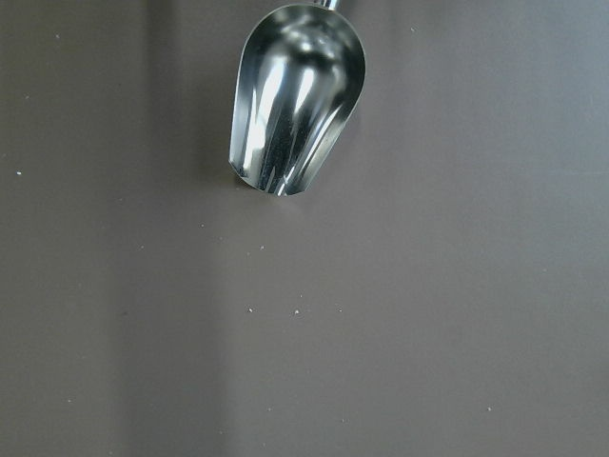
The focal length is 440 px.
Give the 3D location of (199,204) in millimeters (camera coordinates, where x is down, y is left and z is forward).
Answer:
(-19, 91, 375)

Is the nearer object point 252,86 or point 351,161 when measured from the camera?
point 252,86

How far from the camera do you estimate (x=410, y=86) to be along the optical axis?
1.247 ft

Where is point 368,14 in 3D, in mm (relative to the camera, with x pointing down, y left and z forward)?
(-182, -54, 378)

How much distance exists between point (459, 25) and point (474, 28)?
0.014 m

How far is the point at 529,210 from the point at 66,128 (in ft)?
1.327

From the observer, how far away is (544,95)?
0.385 m

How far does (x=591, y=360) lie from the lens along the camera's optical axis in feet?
1.287

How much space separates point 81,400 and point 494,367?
1.178ft

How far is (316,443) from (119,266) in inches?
8.99

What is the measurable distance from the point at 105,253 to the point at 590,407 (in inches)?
17.65

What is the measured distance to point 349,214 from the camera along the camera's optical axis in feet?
1.248

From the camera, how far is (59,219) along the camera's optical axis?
0.370 meters

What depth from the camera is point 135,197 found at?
373 millimetres

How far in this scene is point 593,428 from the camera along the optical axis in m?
0.394

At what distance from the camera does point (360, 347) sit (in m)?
0.383

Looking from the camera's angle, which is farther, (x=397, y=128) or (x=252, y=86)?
(x=397, y=128)

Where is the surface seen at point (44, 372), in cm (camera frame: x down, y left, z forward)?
(12.4, 22.2, 37.2)

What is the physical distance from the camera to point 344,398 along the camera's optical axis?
1.258 feet

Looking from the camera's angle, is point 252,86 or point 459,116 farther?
point 459,116

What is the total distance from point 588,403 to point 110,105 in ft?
1.618
